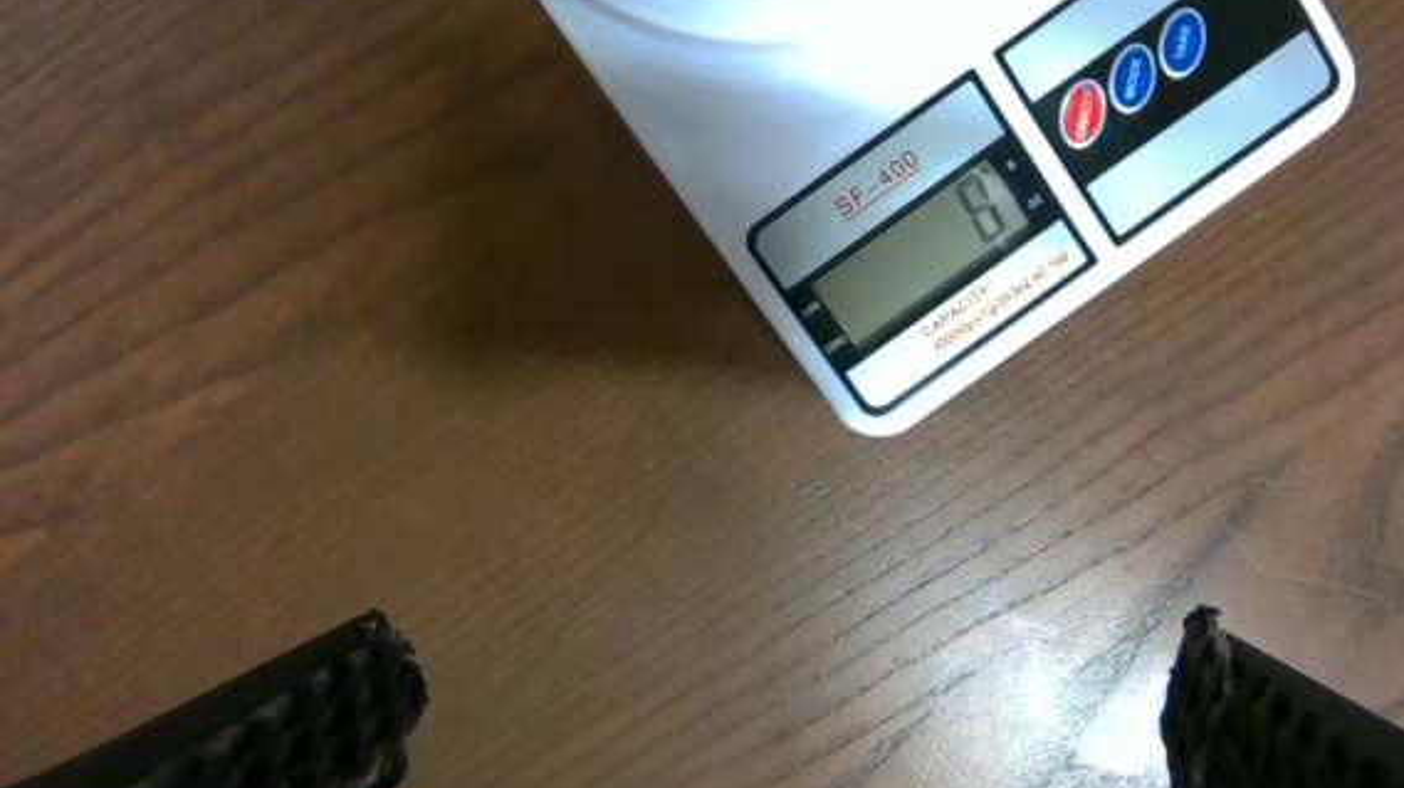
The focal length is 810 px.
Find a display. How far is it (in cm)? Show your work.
Position in the image: (965, 226)
Edge pixels: (833, 313), (1011, 194)
Size in the image = √((1011 - 833)² + (313 - 194)²) = 214 px
Real size ≈ 5.2 cm
Depth = focal length · real size / size in the image = 810 · 5.2 / 214 = 19.7 cm
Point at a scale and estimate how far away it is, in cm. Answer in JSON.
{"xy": [943, 127], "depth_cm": 19.0}
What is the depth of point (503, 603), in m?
0.217
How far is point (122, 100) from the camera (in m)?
0.215
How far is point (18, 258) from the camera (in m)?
0.217
